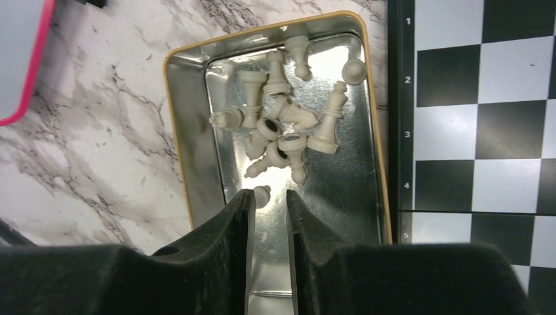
is the shallow rectangular tin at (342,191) on the gripper's right side
(Y/N)
Answer:
Y
What's the along-axis gap between the gripper tips and the shallow rectangular tin? Use inches.
Answer:
1.1 inches
fingertips—the chequered board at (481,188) distance? Use inches.
Answer:
4.9 inches
